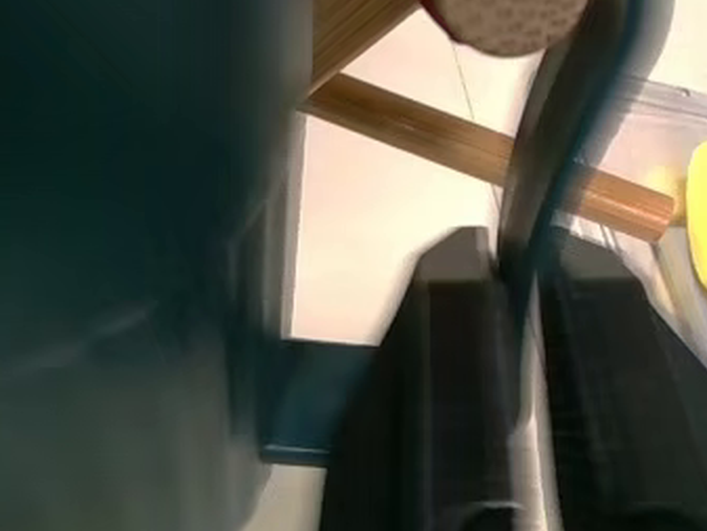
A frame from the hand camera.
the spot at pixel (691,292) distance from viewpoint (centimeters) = 42.2
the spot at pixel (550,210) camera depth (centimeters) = 7.4
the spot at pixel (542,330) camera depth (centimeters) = 7.5
